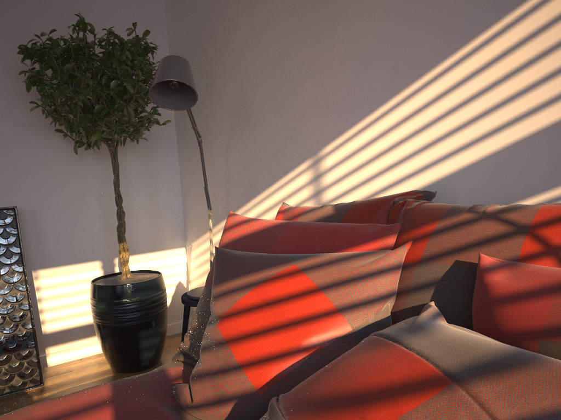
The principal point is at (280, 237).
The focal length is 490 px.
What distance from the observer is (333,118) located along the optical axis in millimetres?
2089

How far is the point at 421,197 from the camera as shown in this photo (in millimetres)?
1631

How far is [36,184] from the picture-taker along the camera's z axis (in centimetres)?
291

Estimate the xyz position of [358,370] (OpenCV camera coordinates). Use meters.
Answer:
(0.13, 0.23, 0.83)

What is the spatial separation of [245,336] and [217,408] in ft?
0.61

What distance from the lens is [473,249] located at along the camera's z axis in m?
1.22

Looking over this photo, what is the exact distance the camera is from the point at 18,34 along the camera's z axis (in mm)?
2799

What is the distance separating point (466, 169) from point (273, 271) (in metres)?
0.75

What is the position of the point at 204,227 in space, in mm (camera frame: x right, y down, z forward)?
(-505, -59, 3230)

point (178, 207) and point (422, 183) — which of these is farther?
point (178, 207)

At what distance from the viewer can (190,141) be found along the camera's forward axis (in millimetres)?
3231

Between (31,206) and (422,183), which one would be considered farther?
(31,206)

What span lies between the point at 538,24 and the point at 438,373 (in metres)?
1.14

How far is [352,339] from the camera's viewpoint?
1.19 m

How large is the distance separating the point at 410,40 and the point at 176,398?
1.41 meters

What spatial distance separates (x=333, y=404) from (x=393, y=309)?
60 cm

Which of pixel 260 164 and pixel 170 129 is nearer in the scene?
pixel 260 164

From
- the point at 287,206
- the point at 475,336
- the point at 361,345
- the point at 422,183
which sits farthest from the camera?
the point at 287,206

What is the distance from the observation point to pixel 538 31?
1.37 m

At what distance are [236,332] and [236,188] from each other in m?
1.65

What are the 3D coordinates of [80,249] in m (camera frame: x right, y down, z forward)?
(-1.27, 0.08, 3.09)

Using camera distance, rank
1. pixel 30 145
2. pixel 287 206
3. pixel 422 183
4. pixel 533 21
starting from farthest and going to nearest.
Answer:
pixel 30 145 → pixel 287 206 → pixel 422 183 → pixel 533 21

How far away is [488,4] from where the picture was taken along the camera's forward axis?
147 centimetres
